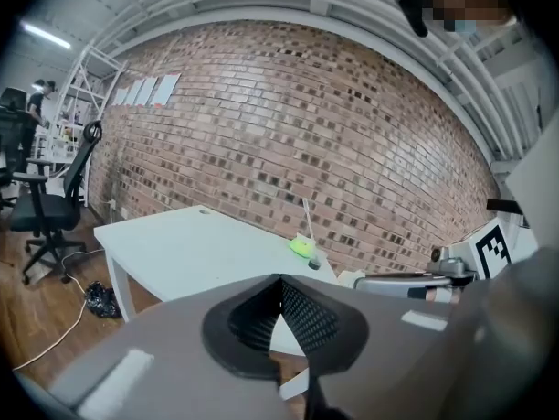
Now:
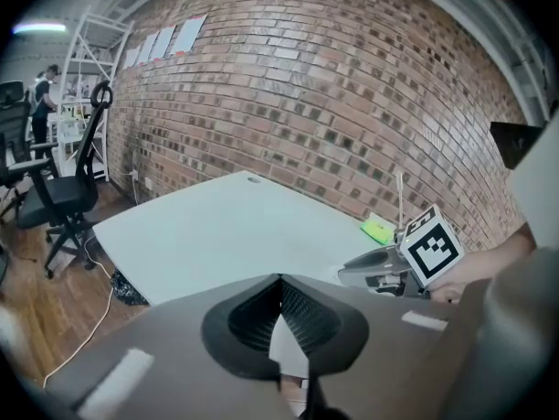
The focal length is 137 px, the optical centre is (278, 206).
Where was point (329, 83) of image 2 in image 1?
[260, 137]
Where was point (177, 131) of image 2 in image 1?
[151, 171]
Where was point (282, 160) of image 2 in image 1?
[228, 197]
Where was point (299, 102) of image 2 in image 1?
[238, 152]
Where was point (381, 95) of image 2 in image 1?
[300, 140]
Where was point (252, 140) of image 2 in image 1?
[206, 182]
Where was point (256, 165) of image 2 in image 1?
[209, 201]
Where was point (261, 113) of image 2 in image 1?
[212, 162]
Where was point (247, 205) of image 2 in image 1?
[190, 228]
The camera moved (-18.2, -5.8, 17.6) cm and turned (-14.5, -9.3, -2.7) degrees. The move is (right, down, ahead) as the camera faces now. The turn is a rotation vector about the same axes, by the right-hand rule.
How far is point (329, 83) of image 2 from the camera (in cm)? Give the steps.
Match in image 1: (260, 137)
Lens distortion: too large to triangulate
Depth by eye ≈ 44.5 cm
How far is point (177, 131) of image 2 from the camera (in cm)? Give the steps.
Match in image 1: (151, 171)
Lens distortion: too large to triangulate
Depth by eye ≈ 66.9 cm
